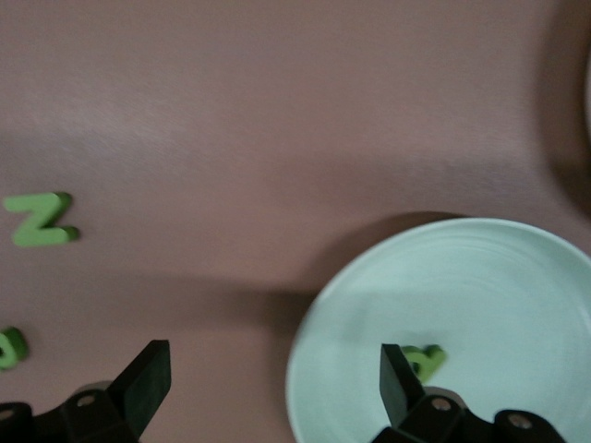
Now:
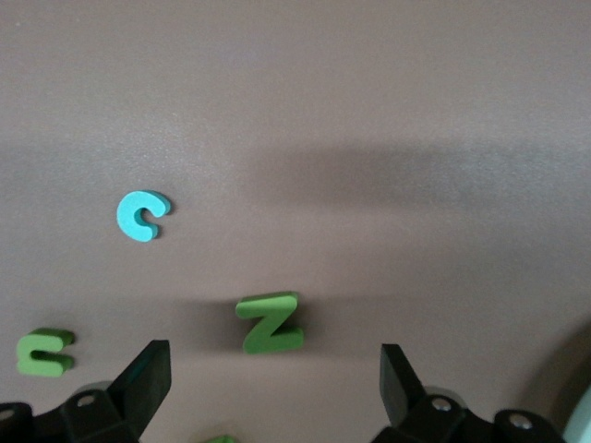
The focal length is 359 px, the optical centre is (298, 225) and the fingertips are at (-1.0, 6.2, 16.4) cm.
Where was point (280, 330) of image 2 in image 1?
[48, 227]
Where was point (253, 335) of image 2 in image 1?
[23, 228]
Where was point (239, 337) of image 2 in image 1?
[10, 229]
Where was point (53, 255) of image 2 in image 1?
out of view
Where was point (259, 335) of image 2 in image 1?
[27, 228]
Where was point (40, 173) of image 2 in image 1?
out of view
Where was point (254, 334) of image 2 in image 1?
[23, 227]
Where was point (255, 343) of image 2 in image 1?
[25, 236]
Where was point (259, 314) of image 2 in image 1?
[26, 208]
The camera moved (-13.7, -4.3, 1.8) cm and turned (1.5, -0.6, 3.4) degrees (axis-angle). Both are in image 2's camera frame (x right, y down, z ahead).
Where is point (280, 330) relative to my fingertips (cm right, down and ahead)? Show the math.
Match in image 1: (48, 227)
Lens distortion: small
With the camera's turn undone = (48, 227) rotated by (-1.5, 0.6, -3.4) degrees = (54, 251)
Parallax in x = 54 - 280 = -226 px
Pixels from centre = 54 - 298 = -244 px
Depth = (focal length × move right - pixels from centre × move ahead) / parallax = (359 × (-13.7) - (-244) × 1.8) / (-226) = (-4918.3 - (-439.2)) / (-226) = -4479.1 / (-226) = 19.8 cm
Right of the camera = (x - centre x) × depth / focal length = (280 - 298) × 19.8 / 359 = -1.0 cm
Down from the camera = (y - centre y) × depth / focal length = (330 - 225) × 19.8 / 359 = 5.8 cm
Offset = (right, down, depth) - fingertips = (-1.0, 5.8, 19.8) - (-1.0, 6.2, 16.4) = (0.0, -0.4, 3.4) cm
If I closed now, would that point be between the fingertips? no
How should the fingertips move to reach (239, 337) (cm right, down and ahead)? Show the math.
Match in image 1: (10, 229)
Lens distortion: small
With the camera's turn undone = (10, 229) rotated by (-1.5, 0.6, -3.4) degrees = (17, 255)
Parallax in x = 17 - 239 = -222 px
Pixels from centre = 17 - 298 = -281 px
Depth = (focal length × move right - pixels from centre × move ahead) / parallax = (359 × (-13.7) - (-281) × 1.8) / (-222) = (-4918.3 - (-505.8)) / (-222) = -4412.5 / (-222) = 19.9 cm
Right of the camera = (x - centre x) × depth / focal length = (239 - 298) × 19.9 / 359 = -3.3 cm
Down from the camera = (y - centre y) × depth / focal length = (337 - 225) × 19.9 / 359 = 6.2 cm
Offset = (right, down, depth) - fingertips = (-3.3, 6.2, 19.9) - (-1.0, 6.2, 16.4) = (-2.3, 0.0, 3.5) cm
If I closed now, would that point be between the fingertips? no
